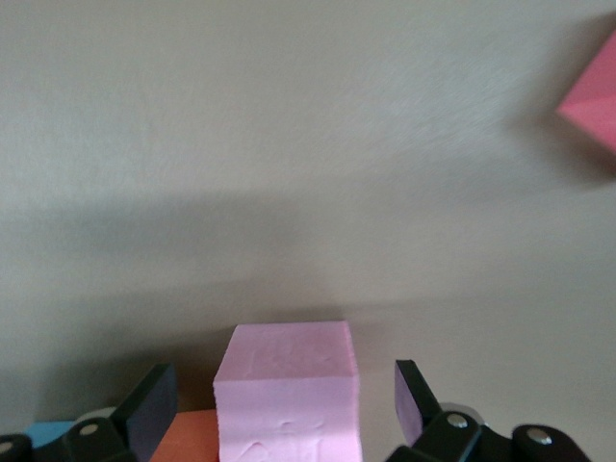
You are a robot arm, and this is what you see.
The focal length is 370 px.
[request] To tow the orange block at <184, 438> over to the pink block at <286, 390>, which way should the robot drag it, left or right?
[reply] right
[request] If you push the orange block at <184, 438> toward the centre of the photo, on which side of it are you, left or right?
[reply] left
